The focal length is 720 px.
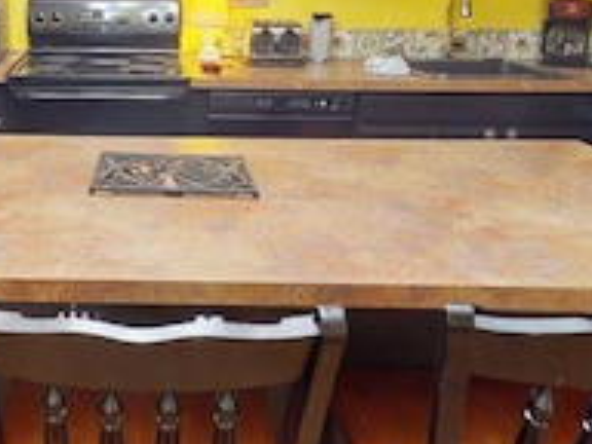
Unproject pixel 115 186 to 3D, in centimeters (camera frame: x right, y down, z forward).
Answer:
(-37, -7, 142)

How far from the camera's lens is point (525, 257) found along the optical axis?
1284mm

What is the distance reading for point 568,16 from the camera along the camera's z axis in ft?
12.5

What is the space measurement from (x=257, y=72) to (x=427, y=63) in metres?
0.95

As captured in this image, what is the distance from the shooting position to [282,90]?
10.4 feet

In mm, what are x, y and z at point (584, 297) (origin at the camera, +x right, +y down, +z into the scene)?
(377, 90, 1197)

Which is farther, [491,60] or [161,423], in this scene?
[491,60]

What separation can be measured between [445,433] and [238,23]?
2.92m

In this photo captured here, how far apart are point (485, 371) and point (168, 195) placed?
2.26ft

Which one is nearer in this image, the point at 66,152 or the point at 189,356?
the point at 189,356

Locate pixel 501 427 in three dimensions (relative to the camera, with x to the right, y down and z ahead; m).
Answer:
(0.31, 0.33, 1.44)

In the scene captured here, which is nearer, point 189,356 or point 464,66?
point 189,356

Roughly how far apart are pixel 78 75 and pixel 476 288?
7.50 feet

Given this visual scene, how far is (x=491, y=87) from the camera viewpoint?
130 inches

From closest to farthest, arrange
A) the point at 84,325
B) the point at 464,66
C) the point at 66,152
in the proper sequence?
the point at 84,325 < the point at 66,152 < the point at 464,66

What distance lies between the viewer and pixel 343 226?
1340 millimetres

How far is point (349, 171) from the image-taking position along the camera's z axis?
1694mm

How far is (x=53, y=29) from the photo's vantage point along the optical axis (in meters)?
3.33

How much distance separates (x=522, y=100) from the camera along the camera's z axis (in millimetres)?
3400

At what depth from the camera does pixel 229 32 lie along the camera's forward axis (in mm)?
3598

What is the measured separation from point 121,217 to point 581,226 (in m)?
0.80

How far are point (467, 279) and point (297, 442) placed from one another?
369 millimetres

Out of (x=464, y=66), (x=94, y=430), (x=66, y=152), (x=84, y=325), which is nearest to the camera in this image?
(x=84, y=325)
